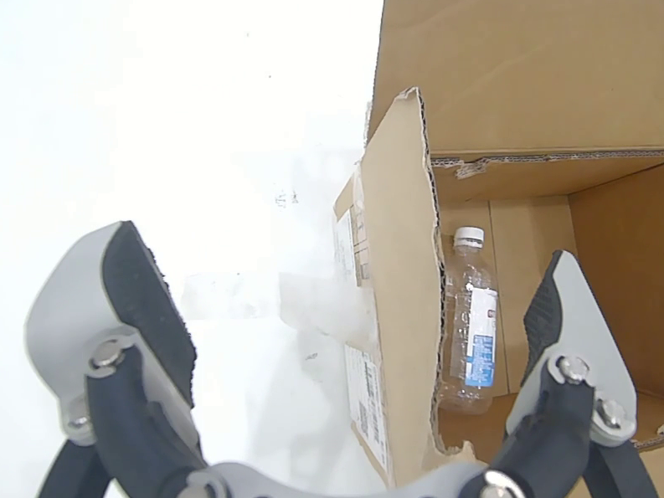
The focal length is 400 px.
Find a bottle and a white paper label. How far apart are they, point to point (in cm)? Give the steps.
Bottle: at (466, 389), depth: about 37.8 cm
White paper label: at (485, 300), depth: about 39.2 cm
Gap in the image plane: about 8.5 cm
Depth gap = 39.2 - 37.8 = 1.4 cm
Distance = sqrt(gap in the image plane^2 + depth gap^2) = sqrt(8.5^2 + 1.4^2) = 8.6 cm
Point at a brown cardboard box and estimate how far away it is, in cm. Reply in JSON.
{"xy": [574, 98], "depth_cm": 28.3}
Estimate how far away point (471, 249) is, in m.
0.420
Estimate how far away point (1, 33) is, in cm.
39.0
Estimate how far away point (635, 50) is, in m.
0.265
